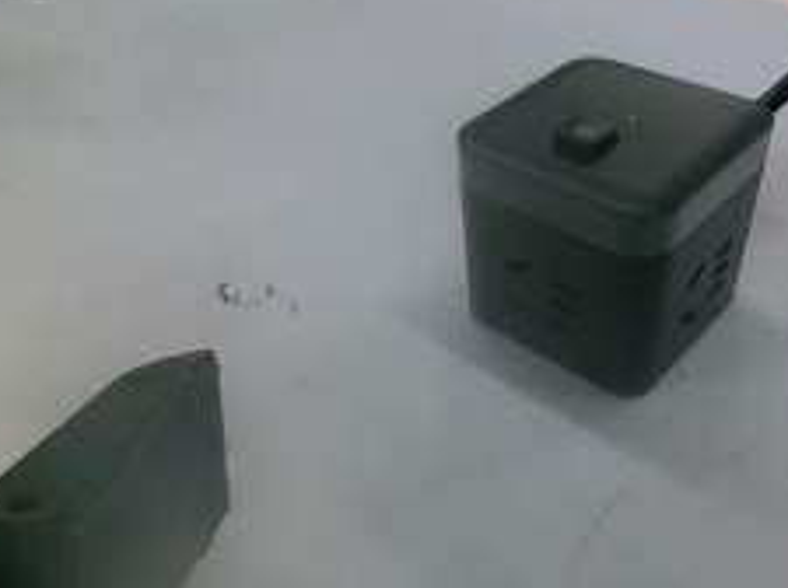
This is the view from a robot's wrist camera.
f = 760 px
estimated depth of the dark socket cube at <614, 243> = 16.3 centimeters
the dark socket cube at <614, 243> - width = 7.4 centimeters
